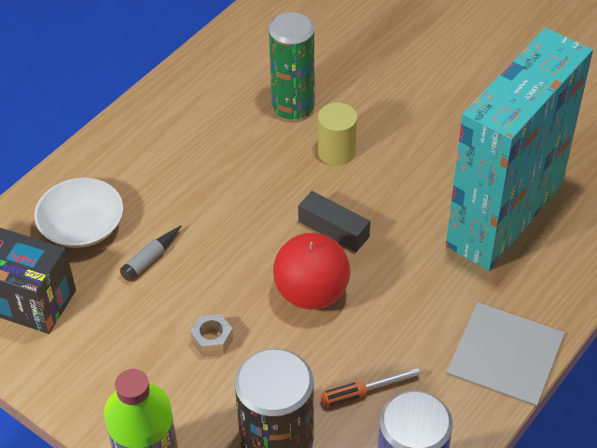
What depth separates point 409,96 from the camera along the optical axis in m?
1.562

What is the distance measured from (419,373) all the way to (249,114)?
0.427 m

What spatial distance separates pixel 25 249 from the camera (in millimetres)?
1317

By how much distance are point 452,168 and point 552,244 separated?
15.5 centimetres

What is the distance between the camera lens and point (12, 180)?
263.9 centimetres

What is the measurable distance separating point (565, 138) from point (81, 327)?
56.7cm

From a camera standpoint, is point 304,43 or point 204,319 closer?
point 204,319

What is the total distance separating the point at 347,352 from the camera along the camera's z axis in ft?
4.335

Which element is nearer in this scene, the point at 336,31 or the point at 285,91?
the point at 285,91

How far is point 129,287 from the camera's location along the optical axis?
4.522 feet

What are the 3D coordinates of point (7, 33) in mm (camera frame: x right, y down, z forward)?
(-679, -446, 2932)

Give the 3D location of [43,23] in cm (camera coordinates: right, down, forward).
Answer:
(-60.0, -47.1, 295.1)

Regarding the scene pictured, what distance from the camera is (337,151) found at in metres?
1.471

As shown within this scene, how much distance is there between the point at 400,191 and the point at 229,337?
28.7 centimetres

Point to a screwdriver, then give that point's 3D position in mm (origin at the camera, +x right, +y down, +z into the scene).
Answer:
(362, 388), at (65, 167, 1275)

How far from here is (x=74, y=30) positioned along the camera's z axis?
2.936 meters

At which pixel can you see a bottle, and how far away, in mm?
[139,413], 1128 mm

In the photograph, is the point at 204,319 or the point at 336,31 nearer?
the point at 204,319

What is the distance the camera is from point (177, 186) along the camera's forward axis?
1.472m
